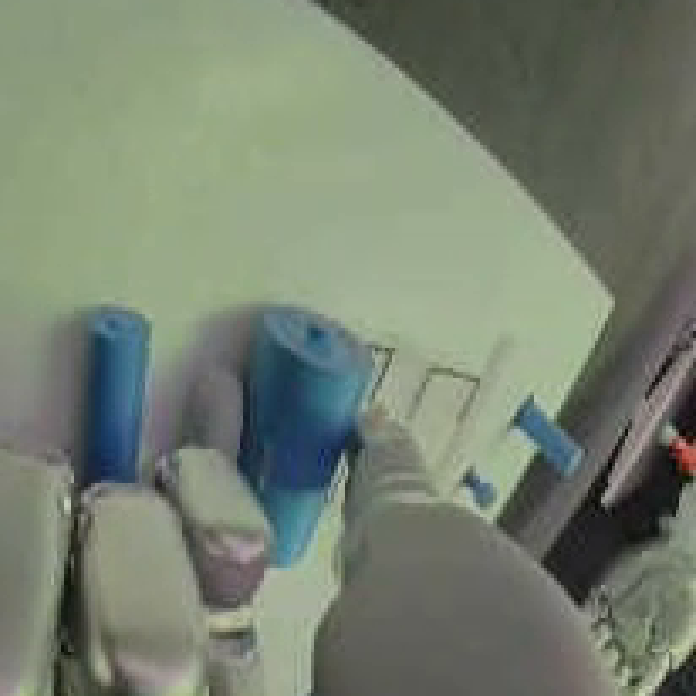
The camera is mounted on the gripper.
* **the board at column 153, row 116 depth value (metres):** 0.094
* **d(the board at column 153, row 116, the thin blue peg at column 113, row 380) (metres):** 0.048
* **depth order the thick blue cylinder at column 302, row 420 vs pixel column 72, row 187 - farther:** thick blue cylinder at column 302, row 420
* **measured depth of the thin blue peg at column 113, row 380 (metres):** 0.093
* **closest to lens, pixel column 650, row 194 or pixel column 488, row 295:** pixel column 488, row 295
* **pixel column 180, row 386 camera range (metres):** 0.124
